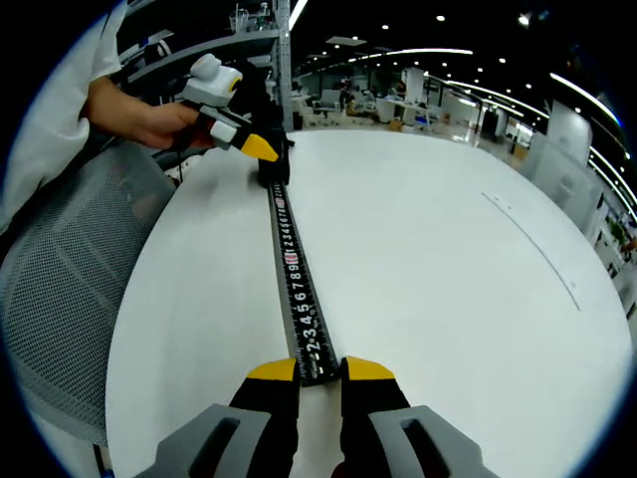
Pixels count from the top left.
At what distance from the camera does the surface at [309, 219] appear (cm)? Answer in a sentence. That's 24.1 centimetres.
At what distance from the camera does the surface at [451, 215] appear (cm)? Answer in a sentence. That's 24.9 centimetres.
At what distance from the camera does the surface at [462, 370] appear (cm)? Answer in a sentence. That's 10.7 centimetres.
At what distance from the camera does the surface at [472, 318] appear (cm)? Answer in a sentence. That's 13.6 centimetres.
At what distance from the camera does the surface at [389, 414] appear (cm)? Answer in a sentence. That's 5.2 centimetres.
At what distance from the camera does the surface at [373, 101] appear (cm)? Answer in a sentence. That's 401.4 centimetres.
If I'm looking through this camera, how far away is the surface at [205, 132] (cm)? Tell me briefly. 23.9 centimetres or so.
